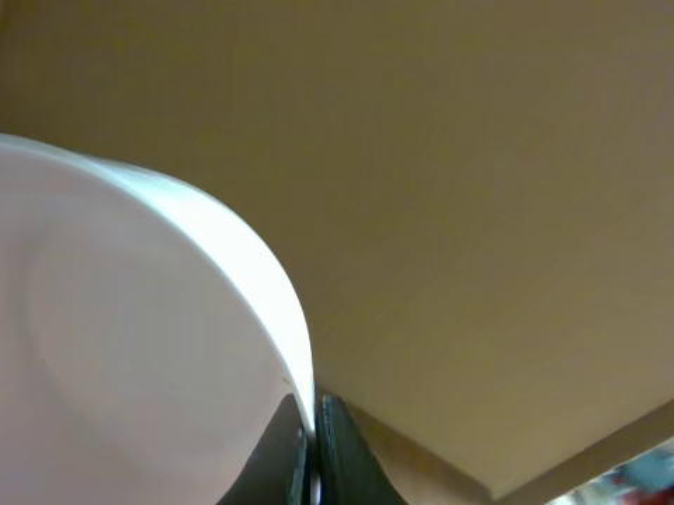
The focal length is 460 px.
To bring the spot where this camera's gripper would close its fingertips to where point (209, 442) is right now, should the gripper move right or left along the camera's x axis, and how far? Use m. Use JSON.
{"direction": "left", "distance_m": 0.028}

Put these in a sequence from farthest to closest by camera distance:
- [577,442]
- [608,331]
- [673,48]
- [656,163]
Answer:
[577,442] → [608,331] → [656,163] → [673,48]

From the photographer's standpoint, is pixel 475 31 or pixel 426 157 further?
pixel 426 157

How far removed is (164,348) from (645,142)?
451 mm

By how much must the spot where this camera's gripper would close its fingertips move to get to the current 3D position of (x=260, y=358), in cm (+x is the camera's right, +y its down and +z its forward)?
(-1.4, -0.8, 2.1)

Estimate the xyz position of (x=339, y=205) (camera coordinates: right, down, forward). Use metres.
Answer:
(0.002, -0.048, 0.468)

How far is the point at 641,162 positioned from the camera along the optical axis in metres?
0.425

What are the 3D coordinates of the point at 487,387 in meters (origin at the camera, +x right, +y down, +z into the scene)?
(0.179, 0.161, 0.552)

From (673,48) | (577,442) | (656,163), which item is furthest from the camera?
(577,442)

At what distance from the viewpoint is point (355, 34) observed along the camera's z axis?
15.59 inches

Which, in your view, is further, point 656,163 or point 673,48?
point 656,163

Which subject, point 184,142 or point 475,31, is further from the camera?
point 184,142

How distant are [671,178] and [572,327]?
0.574 feet

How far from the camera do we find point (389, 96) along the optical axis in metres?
0.417

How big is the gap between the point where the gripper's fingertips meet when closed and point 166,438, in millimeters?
52

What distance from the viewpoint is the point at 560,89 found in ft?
1.323

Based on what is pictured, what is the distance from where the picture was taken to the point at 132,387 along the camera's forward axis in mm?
124

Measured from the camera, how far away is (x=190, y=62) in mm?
420

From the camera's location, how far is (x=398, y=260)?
48.9 centimetres

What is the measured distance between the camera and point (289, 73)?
41.6 cm

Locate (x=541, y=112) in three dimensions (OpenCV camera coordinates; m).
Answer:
(0.180, -0.124, 0.413)

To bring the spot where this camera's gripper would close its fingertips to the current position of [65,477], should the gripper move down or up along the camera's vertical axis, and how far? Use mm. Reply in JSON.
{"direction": "down", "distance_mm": 25}

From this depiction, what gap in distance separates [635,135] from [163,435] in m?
0.454

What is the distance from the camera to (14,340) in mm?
122

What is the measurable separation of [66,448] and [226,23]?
385 millimetres

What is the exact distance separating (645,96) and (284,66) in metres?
0.313

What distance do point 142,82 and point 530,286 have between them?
445mm
